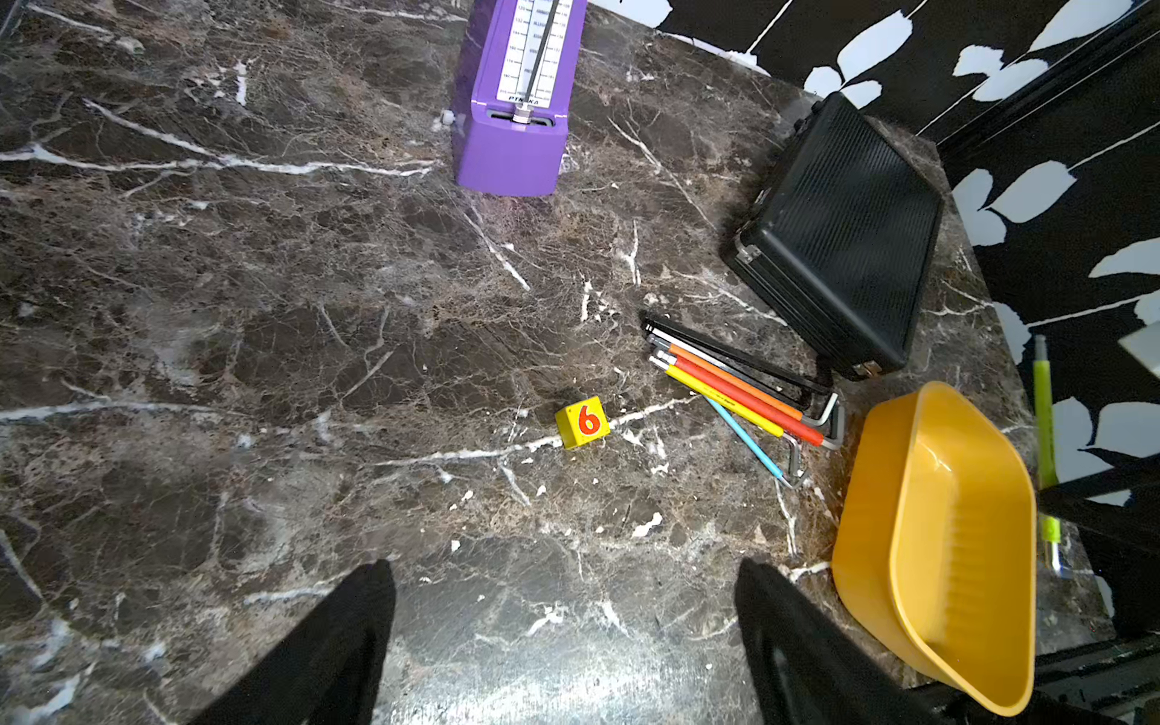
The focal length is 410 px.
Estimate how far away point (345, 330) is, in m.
0.29
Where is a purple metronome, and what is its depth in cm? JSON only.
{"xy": [521, 43], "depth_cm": 27.5}
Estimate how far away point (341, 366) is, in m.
0.28
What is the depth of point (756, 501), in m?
0.36
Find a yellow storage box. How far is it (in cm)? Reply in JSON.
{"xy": [936, 532], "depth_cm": 42.8}
